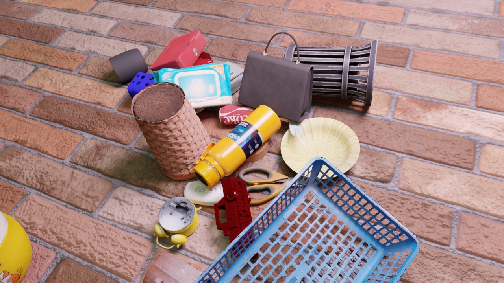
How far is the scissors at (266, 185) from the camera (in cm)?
84.0
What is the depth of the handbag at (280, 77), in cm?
88.8
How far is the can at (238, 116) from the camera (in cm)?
96.6
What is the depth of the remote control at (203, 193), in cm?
84.8
